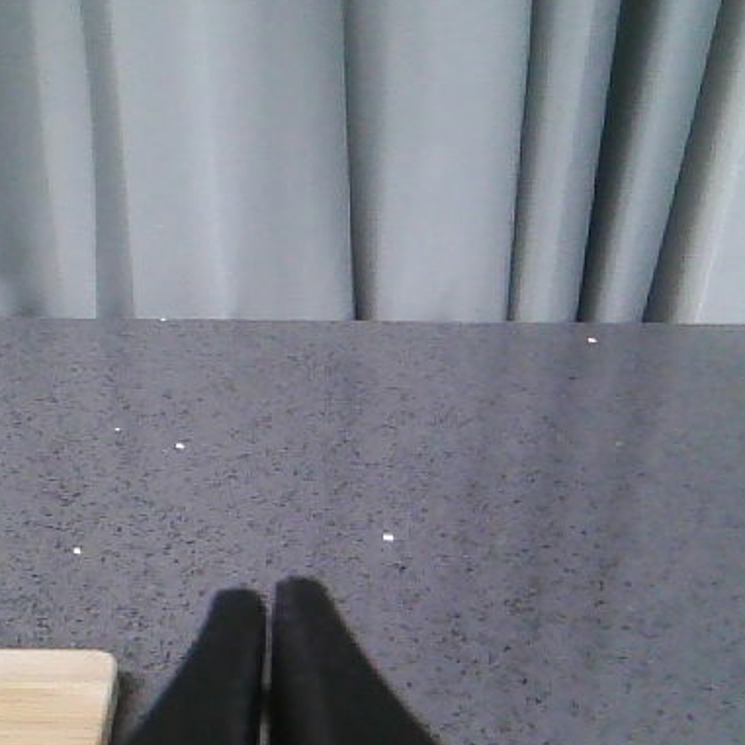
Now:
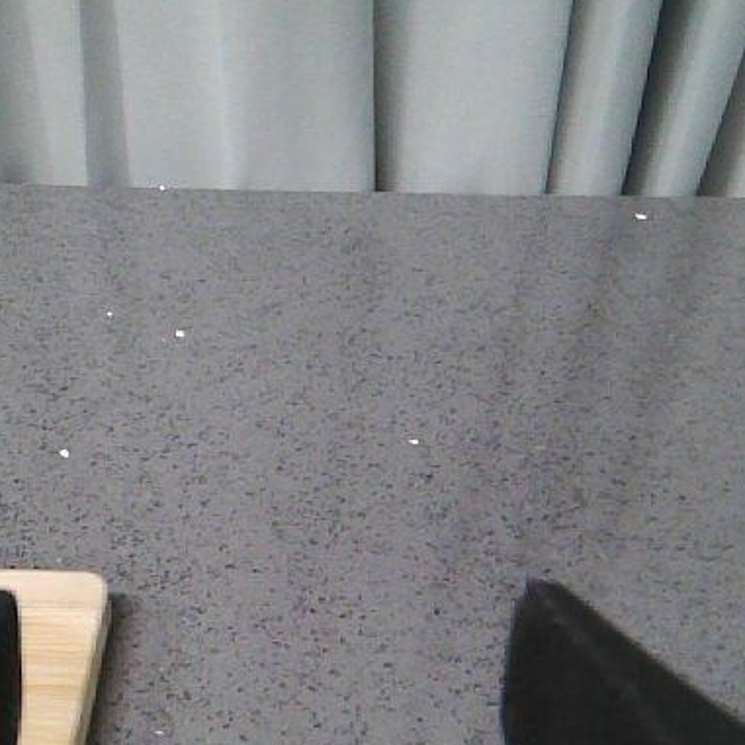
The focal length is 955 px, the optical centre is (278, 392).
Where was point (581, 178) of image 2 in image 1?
[538, 306]
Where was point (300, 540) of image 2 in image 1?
hidden
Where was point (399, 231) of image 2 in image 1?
[376, 354]
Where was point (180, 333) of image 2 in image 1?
[180, 445]
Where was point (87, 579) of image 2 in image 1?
[99, 656]
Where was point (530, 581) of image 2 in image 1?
[491, 658]
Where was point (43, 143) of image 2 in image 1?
[58, 281]
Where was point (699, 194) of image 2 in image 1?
[643, 320]
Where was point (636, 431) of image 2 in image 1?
[587, 526]
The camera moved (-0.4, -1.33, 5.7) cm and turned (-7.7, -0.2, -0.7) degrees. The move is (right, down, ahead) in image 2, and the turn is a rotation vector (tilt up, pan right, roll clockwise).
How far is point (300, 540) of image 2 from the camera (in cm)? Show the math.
In image 1: hidden, so can't triangulate
Depth by eye ≈ 38.0 cm
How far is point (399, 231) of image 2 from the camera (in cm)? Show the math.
In image 1: (376, 354)
Lens distortion: small
With the camera's turn undone = (376, 354) rotated by (7.7, 0.2, 0.7) degrees = (382, 225)
Disparity in x = 382 - 399 = -17 px
Pixels from centre = 382 - 278 = 104 px
Depth = (focal length · move right - pixels from centre · move ahead) / disparity = (955 · (-0.4) - 104 · 5.7) / (-17) = (-382 - 592.8) / (-17) = -974.8 / (-17) = 57.3 cm
